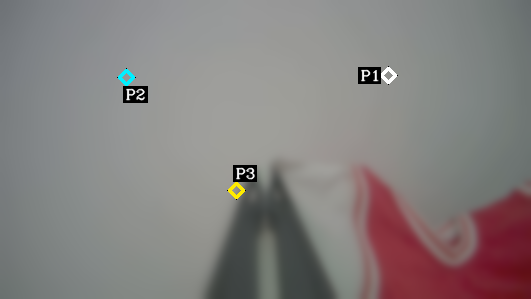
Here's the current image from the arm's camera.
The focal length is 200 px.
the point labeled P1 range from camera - 278 millimetres
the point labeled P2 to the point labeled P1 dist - 347 millimetres
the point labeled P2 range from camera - 255 millimetres
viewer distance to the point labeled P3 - 288 millimetres
